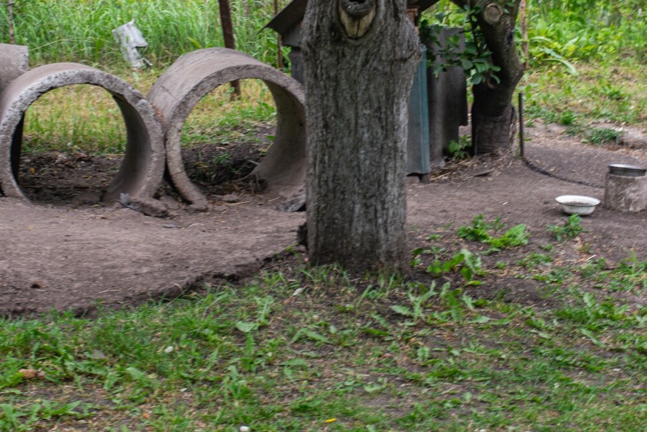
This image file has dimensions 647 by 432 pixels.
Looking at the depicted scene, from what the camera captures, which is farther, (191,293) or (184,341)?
(191,293)

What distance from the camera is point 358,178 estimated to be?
16.0ft

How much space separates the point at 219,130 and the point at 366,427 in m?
5.79

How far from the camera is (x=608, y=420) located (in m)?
3.97

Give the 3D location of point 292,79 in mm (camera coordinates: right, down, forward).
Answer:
(-227, -997, 7397)

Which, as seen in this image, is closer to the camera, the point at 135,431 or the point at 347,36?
the point at 135,431

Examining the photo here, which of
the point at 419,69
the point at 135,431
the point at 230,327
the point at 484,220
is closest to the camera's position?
the point at 135,431

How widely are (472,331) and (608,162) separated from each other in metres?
4.05

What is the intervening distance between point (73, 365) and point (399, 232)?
1.75 m

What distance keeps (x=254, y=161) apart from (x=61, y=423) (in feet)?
16.1

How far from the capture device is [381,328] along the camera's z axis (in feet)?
15.2

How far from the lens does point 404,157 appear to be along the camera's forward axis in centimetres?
497

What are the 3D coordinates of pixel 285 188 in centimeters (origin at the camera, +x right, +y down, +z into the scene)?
(-29, -21, 769)

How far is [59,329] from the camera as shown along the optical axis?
14.7 ft

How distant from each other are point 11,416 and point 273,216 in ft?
11.1

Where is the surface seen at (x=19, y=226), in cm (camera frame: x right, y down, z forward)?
(-188, 7, 625)

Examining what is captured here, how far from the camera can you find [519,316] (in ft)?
16.1

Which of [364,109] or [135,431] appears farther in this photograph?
[364,109]

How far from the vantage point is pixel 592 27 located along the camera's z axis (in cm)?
1331

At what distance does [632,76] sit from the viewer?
11.5 meters

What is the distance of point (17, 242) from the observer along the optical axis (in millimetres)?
5869

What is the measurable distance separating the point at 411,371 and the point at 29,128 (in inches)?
233

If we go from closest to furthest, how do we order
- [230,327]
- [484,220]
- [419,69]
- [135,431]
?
[135,431] → [230,327] → [484,220] → [419,69]
